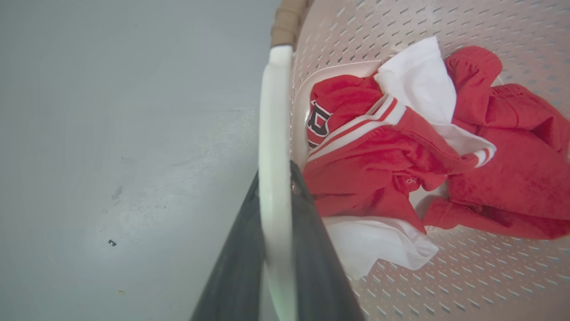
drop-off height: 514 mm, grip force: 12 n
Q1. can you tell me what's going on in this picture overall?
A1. it's a view down past a pale, blurry gripper part into a light pinkish basket full of slots. there are red and white pieces of fabric in the basket, some with white stripes. the left side is mostly a plain grey surface with a few specks on it.

Q2. From the camera's point of view, is the white cloth near <378, 247> or pixel <59, 129> farther away?
A2. Pixel <59, 129>.

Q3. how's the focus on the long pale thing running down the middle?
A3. blurry and out of focus

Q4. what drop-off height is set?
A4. the drop-off height is set to 514 mm.

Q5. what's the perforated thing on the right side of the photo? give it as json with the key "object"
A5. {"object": "basket"}

